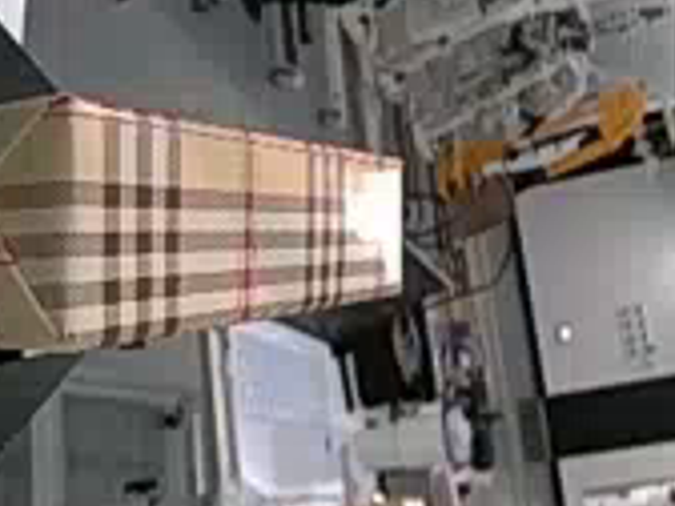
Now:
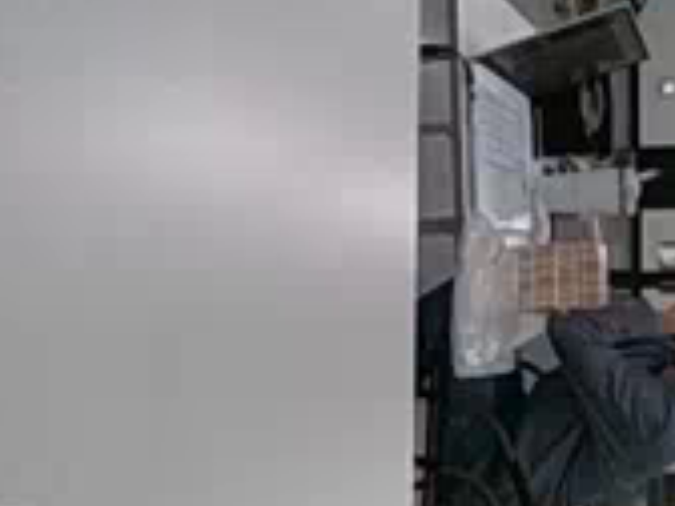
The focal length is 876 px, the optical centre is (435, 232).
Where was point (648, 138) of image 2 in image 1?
[555, 384]
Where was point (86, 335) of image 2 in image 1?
out of view
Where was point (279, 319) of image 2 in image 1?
out of view
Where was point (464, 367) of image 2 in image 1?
out of view
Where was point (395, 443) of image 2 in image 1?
out of view
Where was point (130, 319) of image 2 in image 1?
out of view
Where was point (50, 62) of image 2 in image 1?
out of view
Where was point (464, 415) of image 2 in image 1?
out of view
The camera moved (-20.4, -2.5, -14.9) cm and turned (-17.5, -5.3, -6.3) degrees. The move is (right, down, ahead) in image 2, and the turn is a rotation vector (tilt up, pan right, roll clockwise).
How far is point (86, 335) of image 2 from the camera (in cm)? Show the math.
Same point in image 1: out of view, so can't triangulate
Estimated depth ≈ 33.9 cm
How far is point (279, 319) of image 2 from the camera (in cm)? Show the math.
Same point in image 1: out of view, so can't triangulate
Estimated depth ≈ 49.6 cm
